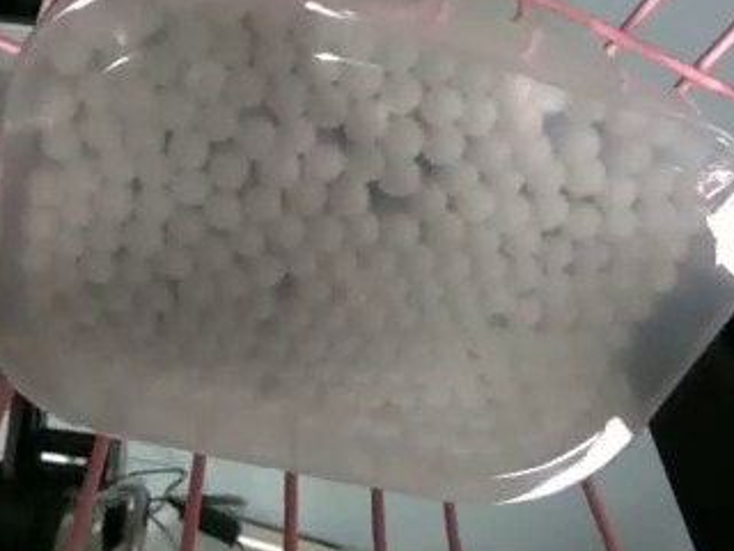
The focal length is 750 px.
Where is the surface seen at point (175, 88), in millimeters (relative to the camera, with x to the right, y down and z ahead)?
(-21, -20, 78)

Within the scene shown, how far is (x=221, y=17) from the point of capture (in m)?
0.076

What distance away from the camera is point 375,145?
3.35 inches

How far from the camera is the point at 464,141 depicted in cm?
8.7

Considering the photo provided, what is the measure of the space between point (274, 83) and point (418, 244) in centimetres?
2.6

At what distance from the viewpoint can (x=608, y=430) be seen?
0.373 ft

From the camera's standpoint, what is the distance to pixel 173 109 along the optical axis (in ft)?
0.259

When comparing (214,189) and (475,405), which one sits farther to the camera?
(475,405)

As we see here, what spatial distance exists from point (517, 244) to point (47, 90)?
5.8 cm

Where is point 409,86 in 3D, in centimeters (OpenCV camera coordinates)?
(0.4, -2.0, 8.3)

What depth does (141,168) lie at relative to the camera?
0.268 ft

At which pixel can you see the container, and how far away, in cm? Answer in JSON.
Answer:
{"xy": [375, 235], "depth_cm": 9.1}

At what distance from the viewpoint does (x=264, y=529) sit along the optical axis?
161.5cm

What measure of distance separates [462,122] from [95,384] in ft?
0.185

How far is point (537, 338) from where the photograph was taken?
0.344 feet

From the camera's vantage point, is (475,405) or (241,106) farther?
(475,405)

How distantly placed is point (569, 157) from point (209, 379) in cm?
5.2
